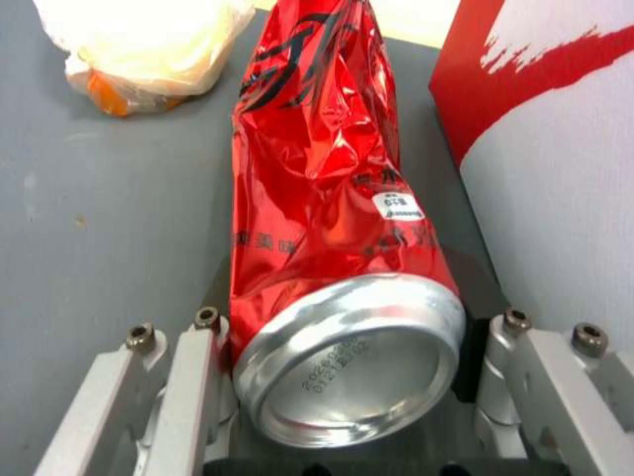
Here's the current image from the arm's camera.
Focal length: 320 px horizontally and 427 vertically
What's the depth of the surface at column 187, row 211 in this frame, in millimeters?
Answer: Maybe 138 millimeters.
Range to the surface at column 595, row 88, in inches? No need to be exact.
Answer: It's 3 inches away.
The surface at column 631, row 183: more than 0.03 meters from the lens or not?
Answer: Yep
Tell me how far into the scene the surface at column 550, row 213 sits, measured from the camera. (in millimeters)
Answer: 99 millimeters, roughly.
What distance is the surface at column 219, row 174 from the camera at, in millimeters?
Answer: 152 millimeters from the camera.
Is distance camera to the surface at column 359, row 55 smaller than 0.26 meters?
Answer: Yep
